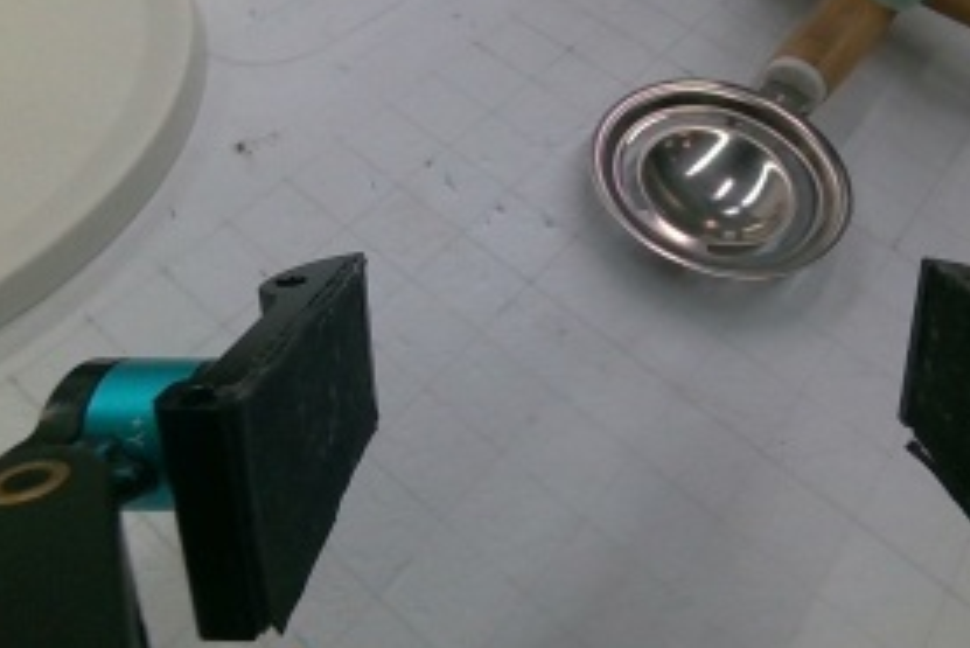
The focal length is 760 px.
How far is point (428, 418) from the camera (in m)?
0.174
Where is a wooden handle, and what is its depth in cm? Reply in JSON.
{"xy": [828, 43], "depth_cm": 23.6}
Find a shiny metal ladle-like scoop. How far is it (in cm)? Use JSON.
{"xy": [719, 173], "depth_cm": 21.3}
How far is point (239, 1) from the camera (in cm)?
24.5
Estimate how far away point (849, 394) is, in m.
0.190
